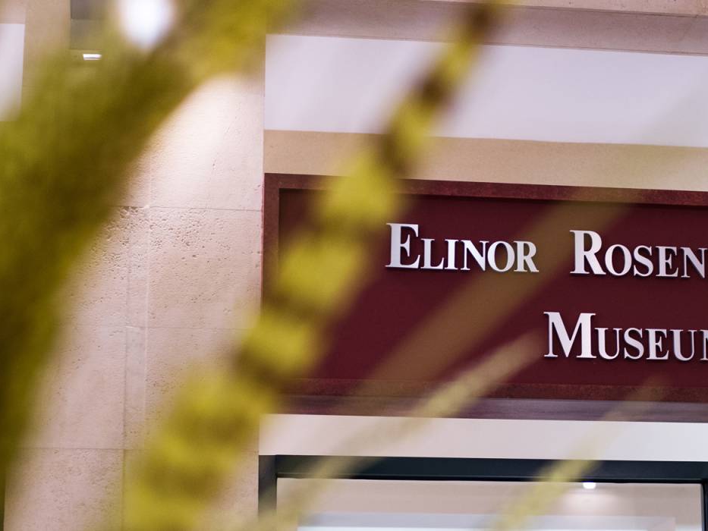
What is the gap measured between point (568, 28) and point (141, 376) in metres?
1.73

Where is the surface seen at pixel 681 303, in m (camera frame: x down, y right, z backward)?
(0.12, 1.00, -4.30)

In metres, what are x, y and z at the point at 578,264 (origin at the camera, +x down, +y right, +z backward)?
(0.00, 0.68, -4.30)

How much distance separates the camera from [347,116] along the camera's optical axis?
0.97 ft

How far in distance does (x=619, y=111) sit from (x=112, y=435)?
3.20 m

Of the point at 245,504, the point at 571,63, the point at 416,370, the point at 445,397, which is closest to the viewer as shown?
the point at 445,397

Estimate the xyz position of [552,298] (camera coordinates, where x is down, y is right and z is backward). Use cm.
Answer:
(10, 60, -427)

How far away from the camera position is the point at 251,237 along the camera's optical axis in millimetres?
4297

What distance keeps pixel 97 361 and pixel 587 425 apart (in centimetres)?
246

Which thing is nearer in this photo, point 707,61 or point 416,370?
point 416,370

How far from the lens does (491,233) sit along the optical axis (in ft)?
14.1

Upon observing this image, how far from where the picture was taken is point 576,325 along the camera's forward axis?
14.0 ft

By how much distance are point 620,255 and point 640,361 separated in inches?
13.3

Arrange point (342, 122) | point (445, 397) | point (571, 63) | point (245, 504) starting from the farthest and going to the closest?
point (571, 63), point (245, 504), point (342, 122), point (445, 397)

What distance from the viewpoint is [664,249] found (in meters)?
4.36

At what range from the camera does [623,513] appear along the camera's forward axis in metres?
4.45

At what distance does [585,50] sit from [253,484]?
2.44 meters

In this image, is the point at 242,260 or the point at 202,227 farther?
the point at 202,227

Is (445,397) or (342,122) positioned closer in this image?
(445,397)

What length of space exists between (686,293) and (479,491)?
886mm

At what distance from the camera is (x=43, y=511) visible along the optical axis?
3.98 m

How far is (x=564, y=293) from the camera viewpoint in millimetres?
4292

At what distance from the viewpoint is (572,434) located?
6.46m
